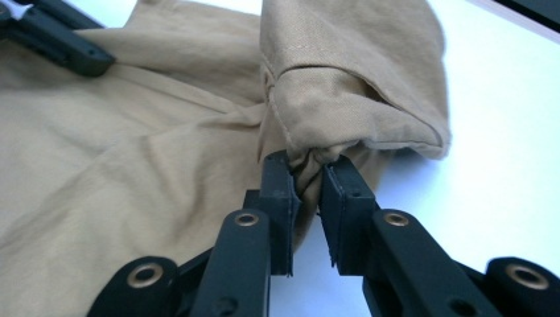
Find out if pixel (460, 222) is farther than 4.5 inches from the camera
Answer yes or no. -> Yes
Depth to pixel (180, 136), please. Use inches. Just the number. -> 6.1
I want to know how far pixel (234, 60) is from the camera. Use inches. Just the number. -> 7.0
